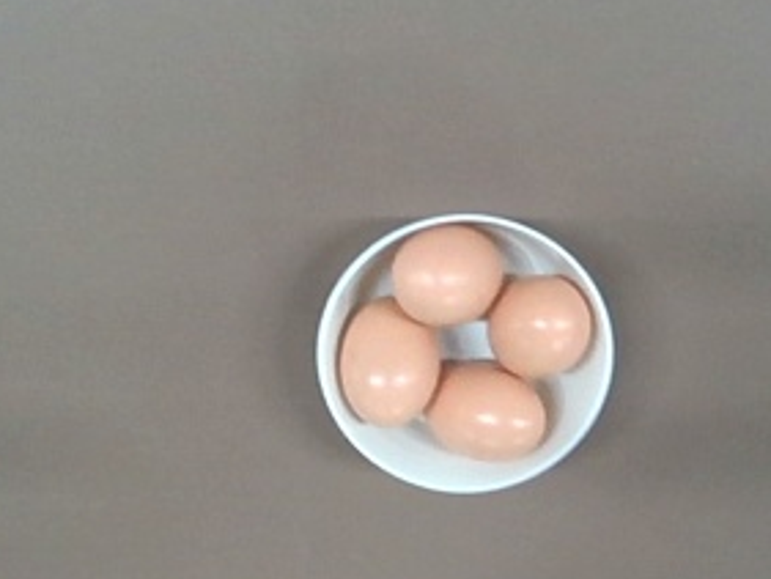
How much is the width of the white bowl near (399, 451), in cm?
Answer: 12.3 cm.
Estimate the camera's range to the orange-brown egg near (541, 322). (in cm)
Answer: 43.1 cm.
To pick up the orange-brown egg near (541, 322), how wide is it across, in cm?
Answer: 4.1 cm.
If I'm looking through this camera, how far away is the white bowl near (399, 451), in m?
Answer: 0.464 m.
